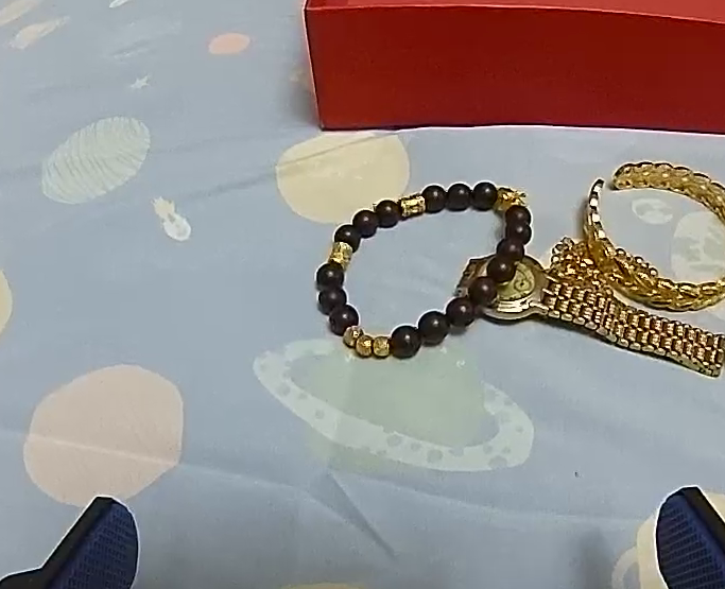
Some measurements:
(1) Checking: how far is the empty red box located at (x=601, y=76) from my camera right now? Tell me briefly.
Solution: Around 21.3 cm.
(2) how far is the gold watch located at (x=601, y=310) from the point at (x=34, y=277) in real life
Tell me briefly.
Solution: Roughly 18.0 cm in a straight line.
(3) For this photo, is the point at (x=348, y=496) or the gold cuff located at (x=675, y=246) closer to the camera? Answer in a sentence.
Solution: It's the point at (x=348, y=496).
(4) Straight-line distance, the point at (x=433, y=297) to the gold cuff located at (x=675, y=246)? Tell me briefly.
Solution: roughly 8.0 cm
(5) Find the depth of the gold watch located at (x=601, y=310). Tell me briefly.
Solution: Estimated at 17.2 cm.
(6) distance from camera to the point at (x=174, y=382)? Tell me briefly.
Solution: Somewhere near 17.3 cm.
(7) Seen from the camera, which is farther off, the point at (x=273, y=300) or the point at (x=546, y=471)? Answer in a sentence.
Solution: The point at (x=273, y=300) is more distant.
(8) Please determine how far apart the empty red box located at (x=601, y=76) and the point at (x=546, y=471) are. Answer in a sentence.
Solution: It's about 14.2 cm.
